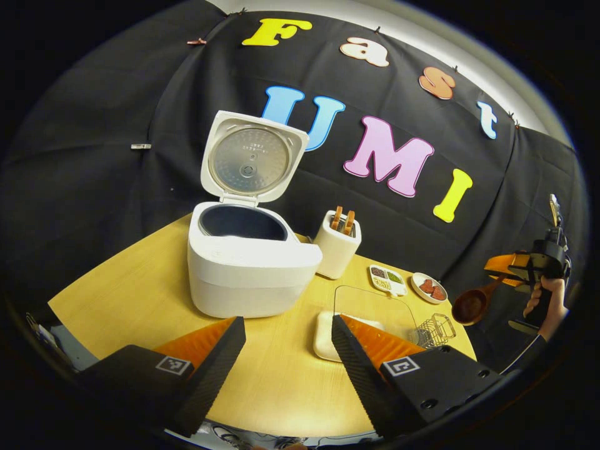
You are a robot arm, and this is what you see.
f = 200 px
I'd like the distance from the camera to point (291, 169).

52 cm.

Looking at this photo, is point (385, 319) or point (225, 131) farther from where the picture was taken?

Point (385, 319).

At what distance from the camera does point (328, 363) appear?

31 cm.

Please report the distance between the lens and point (195, 230).

35 cm.

